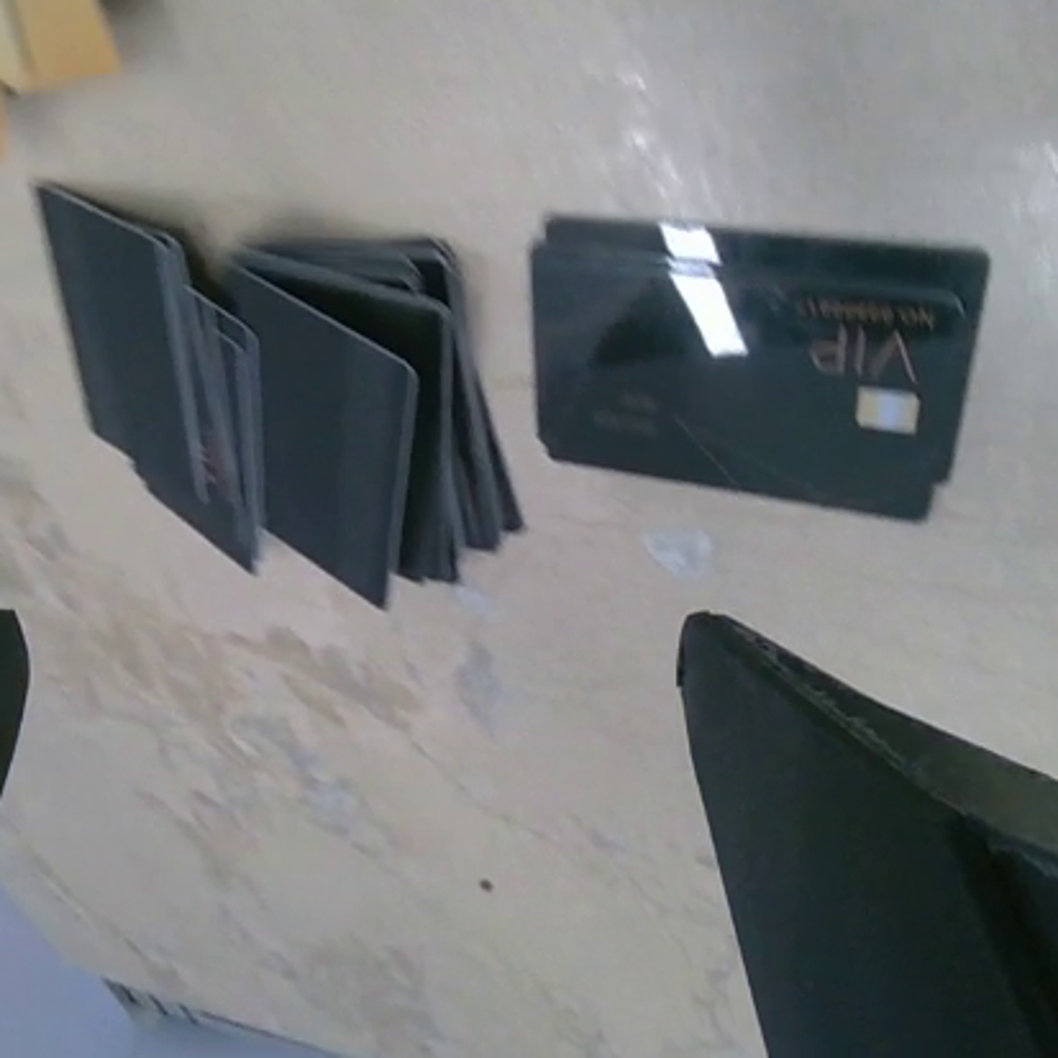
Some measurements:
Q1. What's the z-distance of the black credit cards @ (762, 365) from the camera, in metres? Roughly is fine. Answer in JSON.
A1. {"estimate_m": 0.23}

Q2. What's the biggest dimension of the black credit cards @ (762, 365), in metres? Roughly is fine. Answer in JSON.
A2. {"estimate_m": 0.09}

